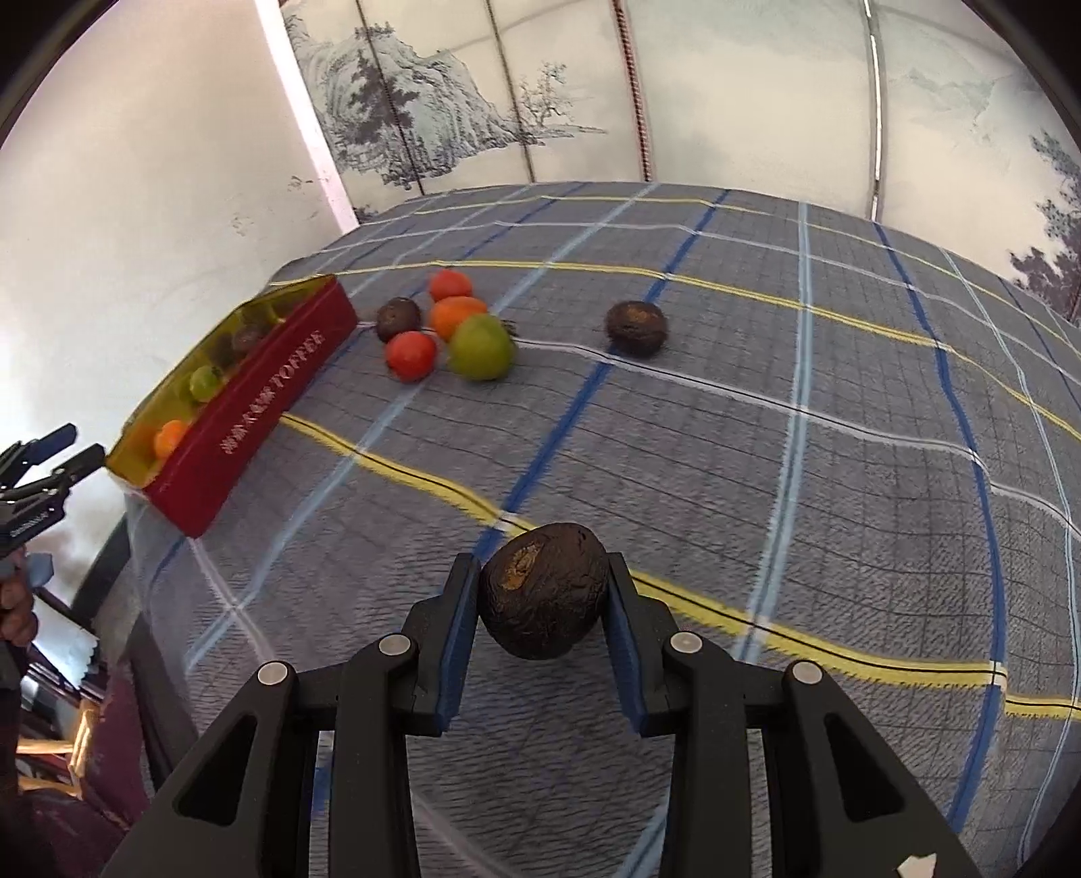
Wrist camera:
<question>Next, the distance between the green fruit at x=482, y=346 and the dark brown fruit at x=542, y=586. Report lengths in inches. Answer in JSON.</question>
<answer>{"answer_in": 5.7}</answer>
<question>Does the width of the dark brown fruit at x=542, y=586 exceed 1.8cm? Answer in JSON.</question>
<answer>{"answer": true}</answer>
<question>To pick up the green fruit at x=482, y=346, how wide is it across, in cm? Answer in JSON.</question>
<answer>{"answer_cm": 3.5}</answer>
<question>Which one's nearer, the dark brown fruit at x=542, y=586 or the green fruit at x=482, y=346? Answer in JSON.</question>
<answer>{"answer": "dark brown fruit"}</answer>
